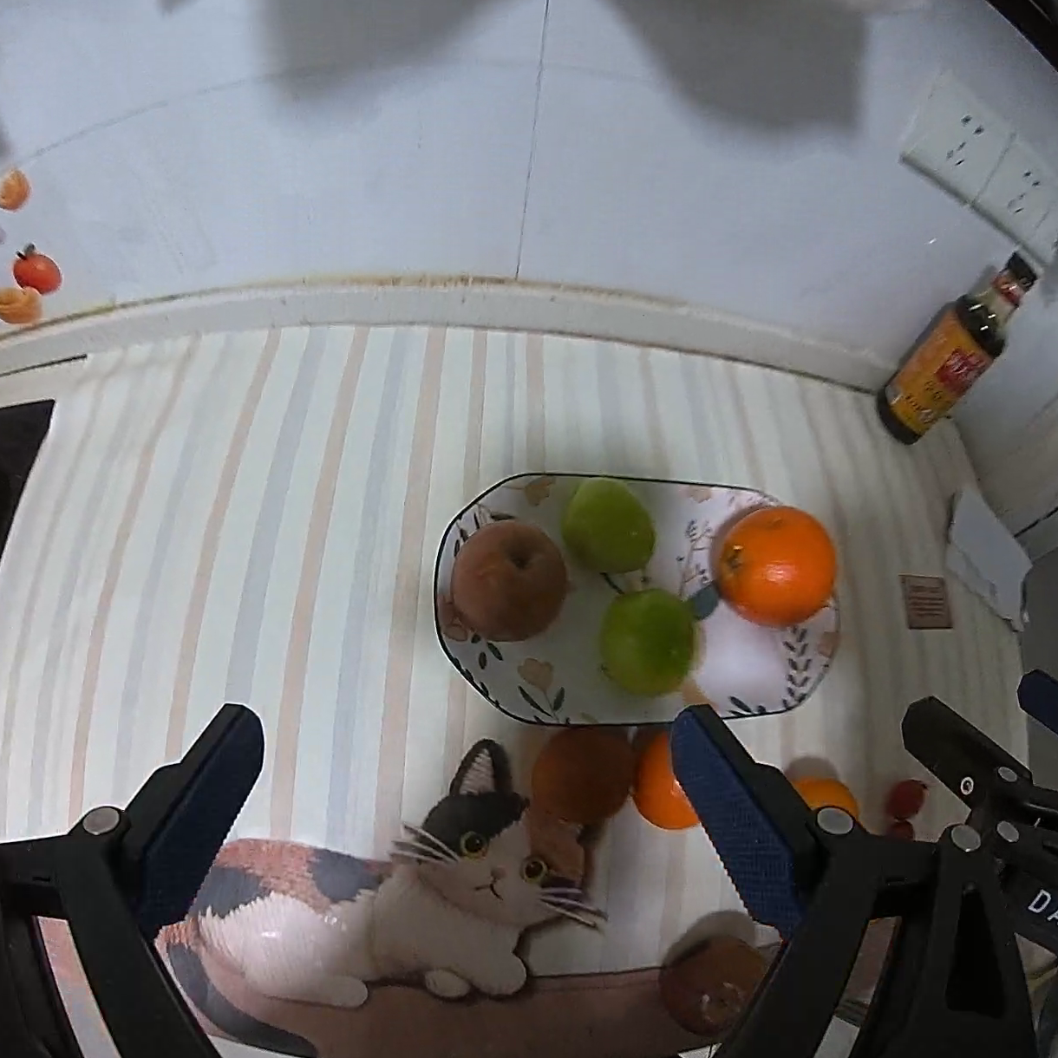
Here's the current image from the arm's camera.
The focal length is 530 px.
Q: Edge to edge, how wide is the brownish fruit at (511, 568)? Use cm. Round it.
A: 6cm, roughly.
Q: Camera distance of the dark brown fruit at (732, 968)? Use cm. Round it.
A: Approximately 20cm.
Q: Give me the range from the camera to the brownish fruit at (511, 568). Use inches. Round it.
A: Maybe 10in.
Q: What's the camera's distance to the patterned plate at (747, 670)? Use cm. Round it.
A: Around 30cm.
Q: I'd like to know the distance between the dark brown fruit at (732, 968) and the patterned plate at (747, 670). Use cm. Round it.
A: Roughly 19cm.
